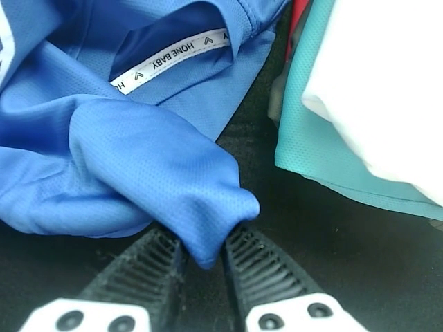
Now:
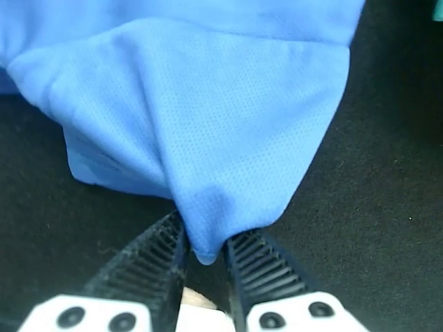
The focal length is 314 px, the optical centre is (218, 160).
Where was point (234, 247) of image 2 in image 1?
on the gripper
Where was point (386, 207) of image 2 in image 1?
hidden
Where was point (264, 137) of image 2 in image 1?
hidden
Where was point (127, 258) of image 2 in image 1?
on the gripper
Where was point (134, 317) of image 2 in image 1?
on the gripper
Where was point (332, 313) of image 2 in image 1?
on the gripper
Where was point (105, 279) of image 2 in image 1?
on the gripper
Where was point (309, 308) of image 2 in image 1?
on the gripper
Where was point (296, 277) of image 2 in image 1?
on the gripper
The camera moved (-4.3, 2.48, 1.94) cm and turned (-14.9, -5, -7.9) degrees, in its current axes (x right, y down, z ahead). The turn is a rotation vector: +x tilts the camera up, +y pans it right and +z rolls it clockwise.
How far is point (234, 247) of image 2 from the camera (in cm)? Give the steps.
Match in image 1: it moves with the camera, so can't triangulate
Depth ≈ 10.4 cm
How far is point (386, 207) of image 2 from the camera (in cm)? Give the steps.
Match in image 1: hidden, so can't triangulate
Depth ≈ 19.7 cm
